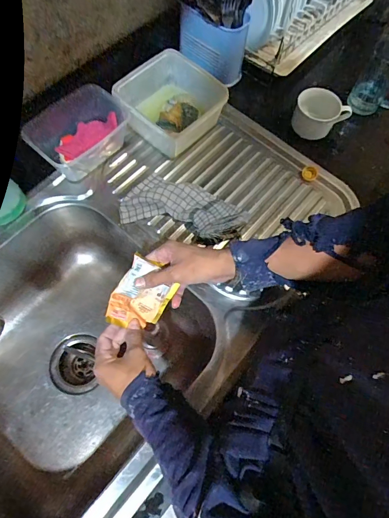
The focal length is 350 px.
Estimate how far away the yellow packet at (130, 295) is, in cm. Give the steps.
Edges: (160, 264), (122, 327)
Physical size ≈ 11.3 cm
Apparent size = √((160 − 122)² + (327 − 264)²) = 74 px
Depth = focal length × physical size ÷ apparent size = 350 × 11.3 ÷ 74 = 53.4 cm
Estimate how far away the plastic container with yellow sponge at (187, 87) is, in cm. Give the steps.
Edges: (135, 132), (205, 70)
Physical size ≈ 18.3 cm
Apparent size = √((205 − 135)² + (132 − 70)²) = 94 px
Depth = focal length × physical size ÷ apparent size = 350 × 18.3 ÷ 94 = 68.1 cm
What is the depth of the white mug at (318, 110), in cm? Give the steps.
Edges: (292, 114), (352, 114)
Physical size ≈ 12.0 cm
Apparent size = 352 − 292 = 60 px
Depth = focal length × physical size ÷ apparent size = 350 × 12.0 ÷ 60 = 70.0 cm
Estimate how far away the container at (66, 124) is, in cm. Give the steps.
Edges: (45, 159), (117, 101)
Physical size ≈ 17.4 cm
Apparent size = √((117 − 45)² + (159 − 101)²) = 92 px
Depth = focal length × physical size ÷ apparent size = 350 × 17.4 ÷ 92 = 66.2 cm
